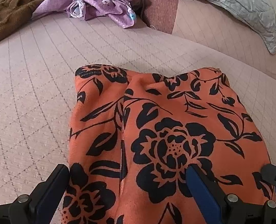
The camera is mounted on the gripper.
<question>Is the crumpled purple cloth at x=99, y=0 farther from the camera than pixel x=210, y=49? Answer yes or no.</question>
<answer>no</answer>
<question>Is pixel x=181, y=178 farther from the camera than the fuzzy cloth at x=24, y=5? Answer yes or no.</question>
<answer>no</answer>
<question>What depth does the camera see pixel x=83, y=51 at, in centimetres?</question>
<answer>Roughly 27.7 cm.</answer>
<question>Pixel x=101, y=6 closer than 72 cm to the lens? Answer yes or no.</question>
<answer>yes</answer>
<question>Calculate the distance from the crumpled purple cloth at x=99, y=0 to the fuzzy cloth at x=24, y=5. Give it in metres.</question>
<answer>I'd say 0.222 m.</answer>
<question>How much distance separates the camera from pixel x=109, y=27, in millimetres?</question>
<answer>It's about 357 mm away.</answer>
